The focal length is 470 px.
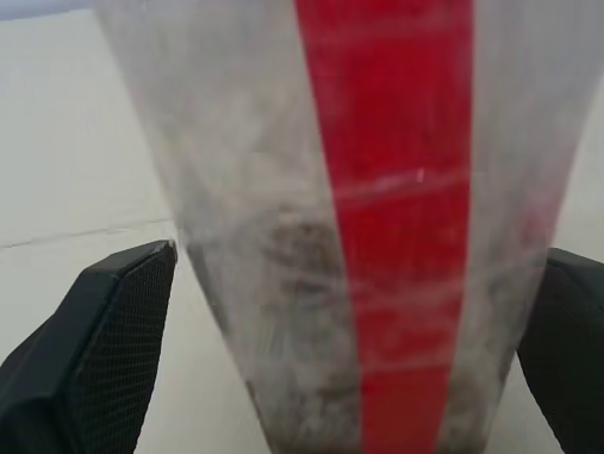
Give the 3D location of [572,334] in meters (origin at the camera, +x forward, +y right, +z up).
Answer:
(0.073, 0.041, -0.016)

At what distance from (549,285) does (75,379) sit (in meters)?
0.073

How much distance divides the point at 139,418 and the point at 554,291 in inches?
2.78

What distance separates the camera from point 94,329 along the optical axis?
64 mm

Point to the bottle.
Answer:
(369, 162)

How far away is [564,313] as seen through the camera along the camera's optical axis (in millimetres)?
75

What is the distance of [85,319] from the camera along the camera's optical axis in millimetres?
65

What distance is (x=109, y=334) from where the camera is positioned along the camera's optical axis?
0.217 ft

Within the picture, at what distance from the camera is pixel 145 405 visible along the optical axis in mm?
80

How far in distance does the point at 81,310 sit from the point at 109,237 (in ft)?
0.532

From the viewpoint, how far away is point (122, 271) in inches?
2.96

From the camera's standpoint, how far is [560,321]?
76 millimetres

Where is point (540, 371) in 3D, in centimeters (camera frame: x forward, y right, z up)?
(8.0, 4.0, -2.4)

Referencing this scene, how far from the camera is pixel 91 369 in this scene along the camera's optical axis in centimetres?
6.1
